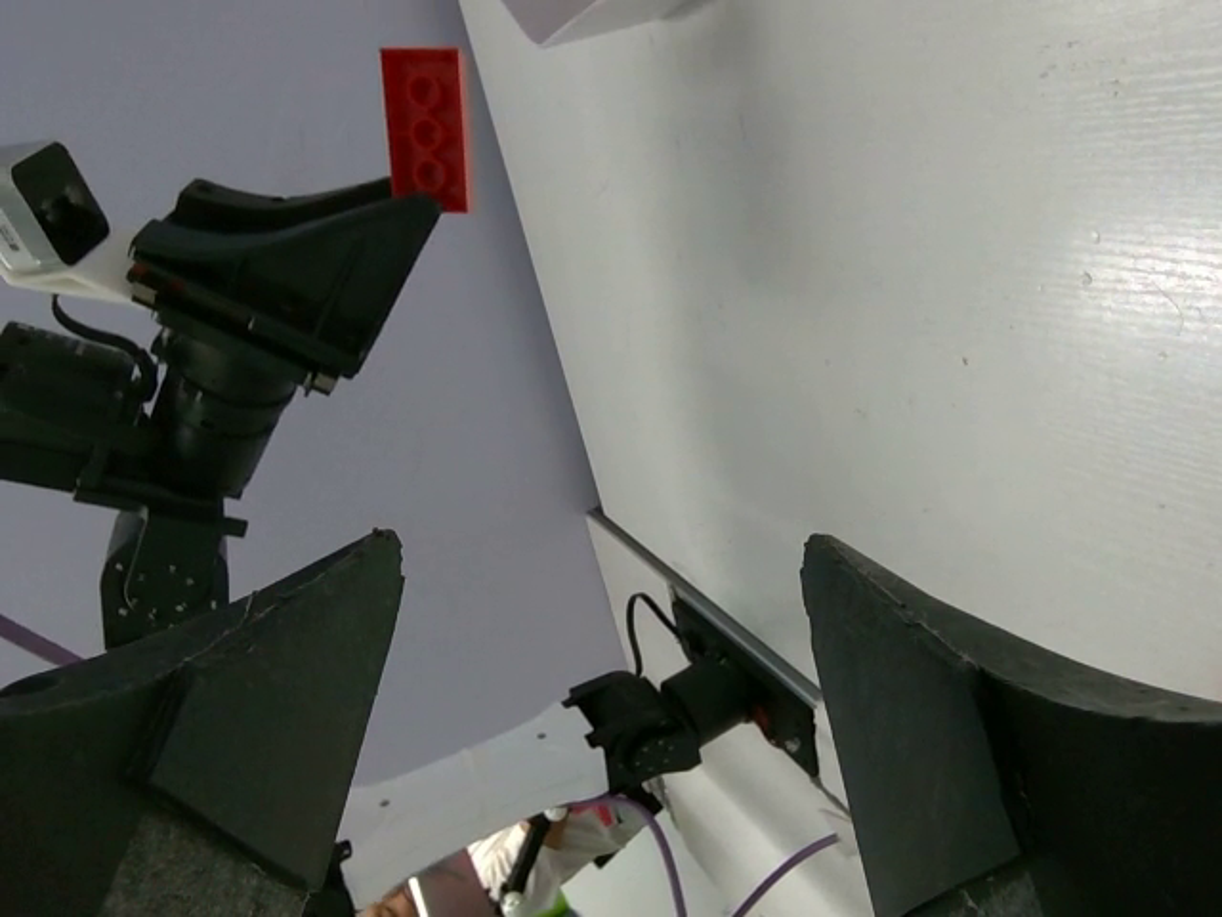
1. I'm about to grab the small red plastic lego brick at 422,77. How wide is it?
3.2 cm
